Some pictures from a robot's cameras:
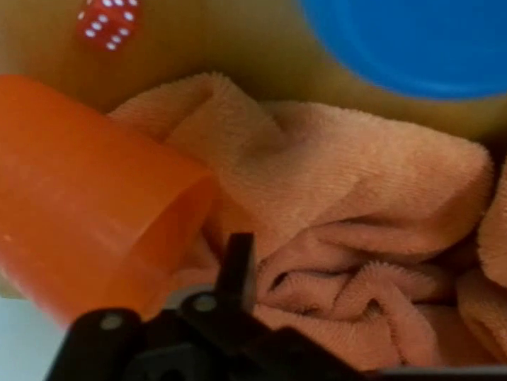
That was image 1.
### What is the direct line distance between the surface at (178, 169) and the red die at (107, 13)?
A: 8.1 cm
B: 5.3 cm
B: 5.3 cm

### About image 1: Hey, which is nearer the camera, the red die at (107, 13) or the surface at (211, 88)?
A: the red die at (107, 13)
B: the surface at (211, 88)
A: the red die at (107, 13)

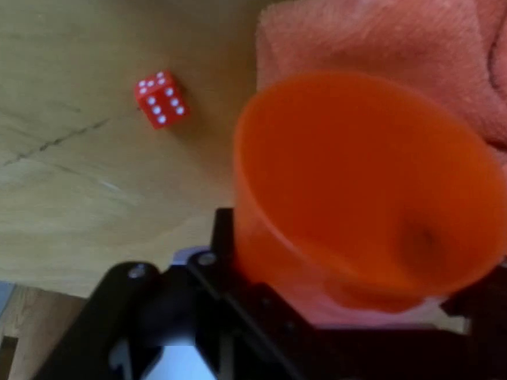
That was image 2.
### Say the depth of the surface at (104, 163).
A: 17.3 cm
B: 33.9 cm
A: 17.3 cm

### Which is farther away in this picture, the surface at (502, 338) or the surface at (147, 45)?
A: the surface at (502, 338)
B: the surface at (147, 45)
B: the surface at (147, 45)

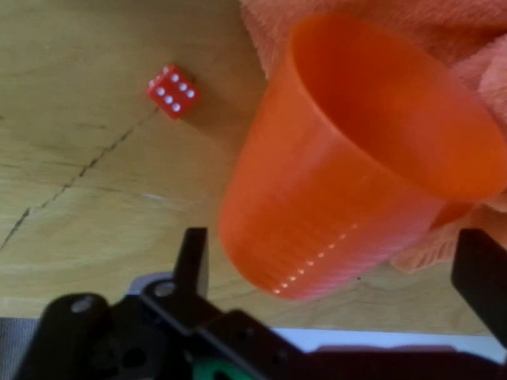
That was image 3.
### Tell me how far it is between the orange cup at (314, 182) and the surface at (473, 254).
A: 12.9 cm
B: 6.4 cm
B: 6.4 cm

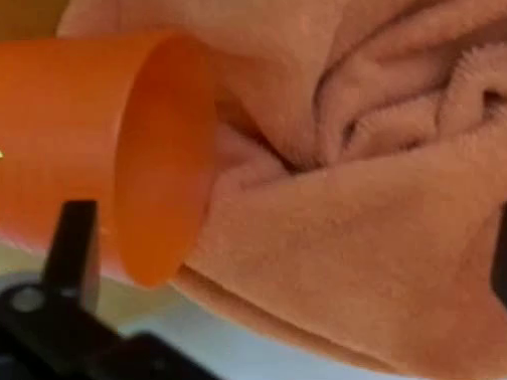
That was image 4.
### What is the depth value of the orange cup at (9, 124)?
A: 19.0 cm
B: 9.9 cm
A: 19.0 cm

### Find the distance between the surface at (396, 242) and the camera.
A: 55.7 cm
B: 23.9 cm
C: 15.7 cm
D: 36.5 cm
B: 23.9 cm

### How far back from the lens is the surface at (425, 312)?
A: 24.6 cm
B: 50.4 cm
A: 24.6 cm

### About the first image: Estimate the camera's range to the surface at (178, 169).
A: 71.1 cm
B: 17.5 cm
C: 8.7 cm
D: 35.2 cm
B: 17.5 cm

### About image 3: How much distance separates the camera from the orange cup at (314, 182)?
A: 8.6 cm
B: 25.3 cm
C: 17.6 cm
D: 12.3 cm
D: 12.3 cm

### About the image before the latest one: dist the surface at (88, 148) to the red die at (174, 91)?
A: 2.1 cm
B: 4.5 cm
B: 4.5 cm

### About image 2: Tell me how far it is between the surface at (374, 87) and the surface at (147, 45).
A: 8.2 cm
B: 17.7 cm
A: 8.2 cm

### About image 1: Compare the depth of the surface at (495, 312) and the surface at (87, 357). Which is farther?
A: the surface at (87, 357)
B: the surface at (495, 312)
B: the surface at (495, 312)

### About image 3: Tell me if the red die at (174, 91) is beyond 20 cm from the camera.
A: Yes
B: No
B: No

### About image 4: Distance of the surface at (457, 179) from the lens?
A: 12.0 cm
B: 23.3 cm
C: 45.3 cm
B: 23.3 cm

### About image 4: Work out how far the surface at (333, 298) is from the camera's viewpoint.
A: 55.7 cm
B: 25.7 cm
B: 25.7 cm

